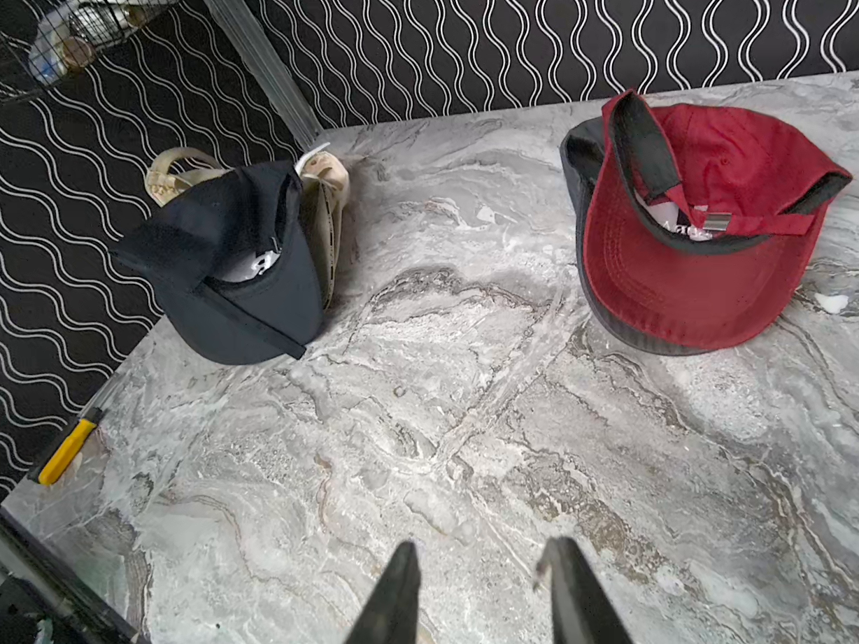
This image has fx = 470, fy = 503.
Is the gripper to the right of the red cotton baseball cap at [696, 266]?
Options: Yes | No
No
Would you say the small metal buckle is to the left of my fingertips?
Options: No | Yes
No
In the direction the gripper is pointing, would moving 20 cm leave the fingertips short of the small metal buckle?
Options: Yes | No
Yes
